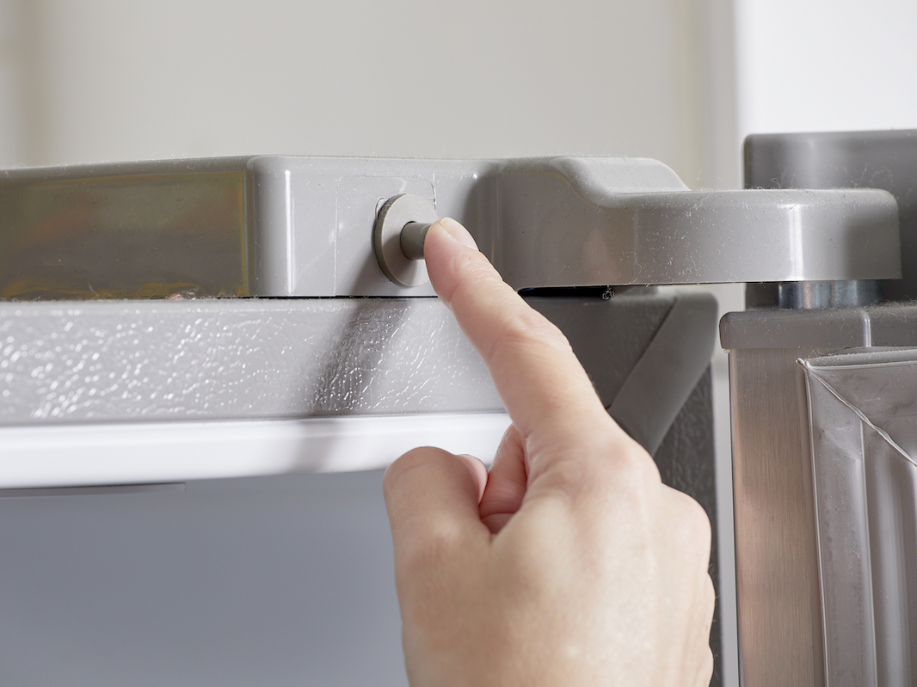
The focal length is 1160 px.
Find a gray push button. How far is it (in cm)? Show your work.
Pixel: (403, 238)
Edge pixels: (400, 285), (406, 194)
Size in pixels = sqrt((406 - 400)^2 + (285 - 194)^2) = 91 px
Physical size ≈ 2.6 cm
Distance from the camera = focal length * physical size / size in pixels = 1160 * 2.6 / 91 = 33.1 cm
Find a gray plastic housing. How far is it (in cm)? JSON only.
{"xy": [339, 222], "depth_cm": 32.3}
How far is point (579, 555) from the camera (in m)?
0.257
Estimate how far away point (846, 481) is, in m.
0.309
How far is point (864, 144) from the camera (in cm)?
39.3
